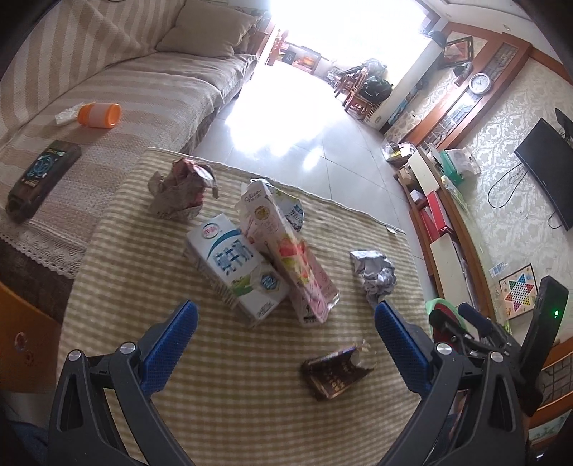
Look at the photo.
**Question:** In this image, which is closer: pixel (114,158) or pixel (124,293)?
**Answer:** Pixel (124,293), by the look of it.

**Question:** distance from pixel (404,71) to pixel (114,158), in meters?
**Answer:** It comes to 3.18 m.

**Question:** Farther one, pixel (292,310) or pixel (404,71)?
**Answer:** Pixel (404,71) is farther.

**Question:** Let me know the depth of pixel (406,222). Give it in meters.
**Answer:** I'd say 1.49 m.

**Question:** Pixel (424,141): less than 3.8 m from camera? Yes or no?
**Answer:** Yes

